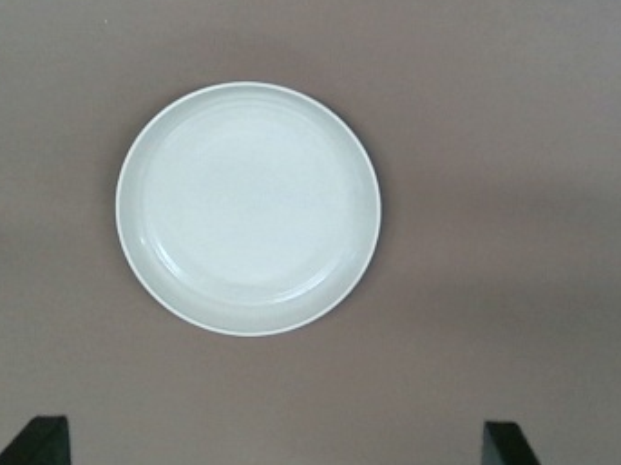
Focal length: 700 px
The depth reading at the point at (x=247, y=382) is 23 in.
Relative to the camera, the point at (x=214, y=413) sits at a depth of 24 in.
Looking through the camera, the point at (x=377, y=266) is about 22 in away.
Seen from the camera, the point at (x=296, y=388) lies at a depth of 23 in.
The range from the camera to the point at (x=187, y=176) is 21 in.
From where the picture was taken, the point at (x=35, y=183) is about 21 in away.
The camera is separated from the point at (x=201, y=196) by 21 in.
